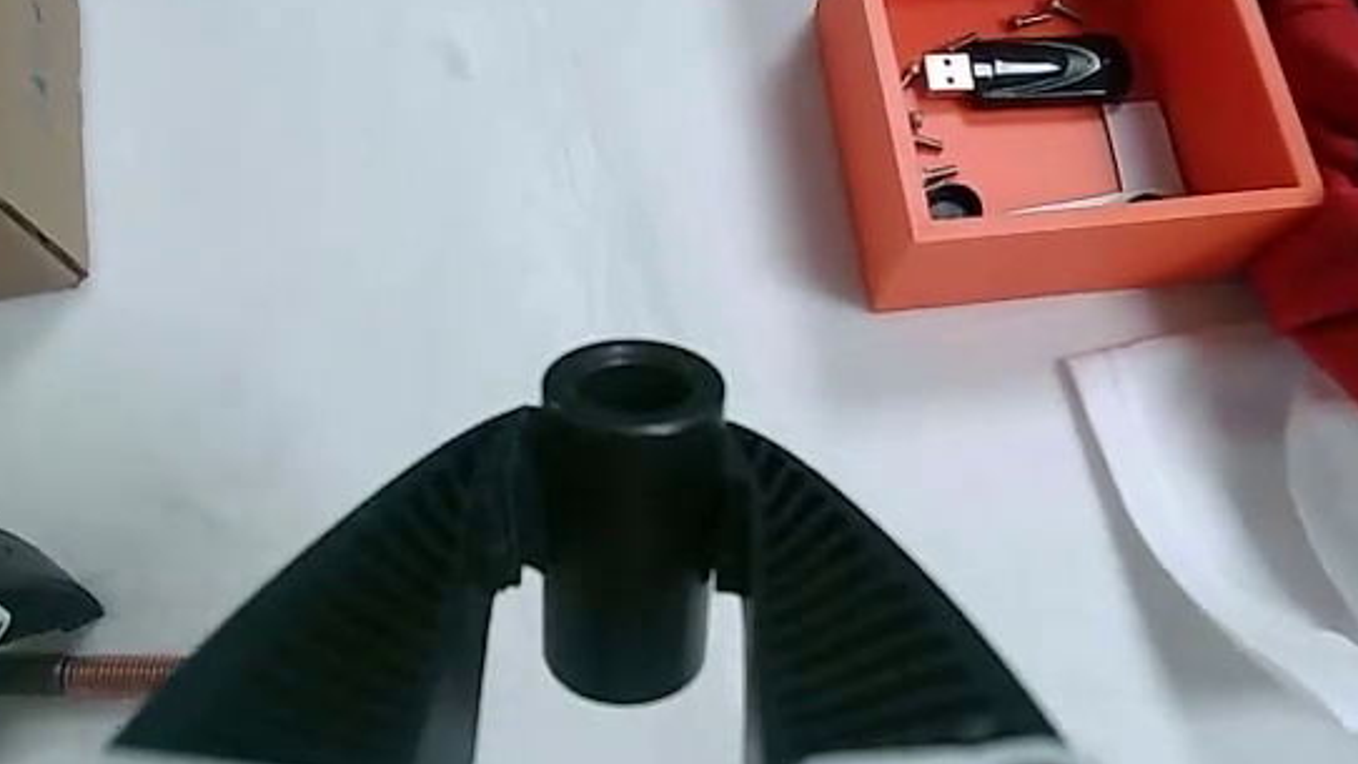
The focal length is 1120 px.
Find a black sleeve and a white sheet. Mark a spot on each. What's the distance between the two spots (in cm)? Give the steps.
Black sleeve: pixel (630, 514), depth ≈ 12.1 cm
White sheet: pixel (1241, 487), depth ≈ 29.2 cm
Gap across the image ≈ 15.5 cm
Depth gap = 29.2 - 12.1 = 17.1 cm
Straight-line distance = √(gap across the image² + depth gap²) = √(15.5² + 17.1²) = 23.1 cm
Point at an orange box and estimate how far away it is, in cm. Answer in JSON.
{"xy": [1046, 226], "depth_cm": 26.8}
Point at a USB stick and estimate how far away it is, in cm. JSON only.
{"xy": [1028, 71], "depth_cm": 32.5}
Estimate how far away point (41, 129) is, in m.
0.296
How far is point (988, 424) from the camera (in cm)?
29.9
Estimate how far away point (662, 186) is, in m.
0.322
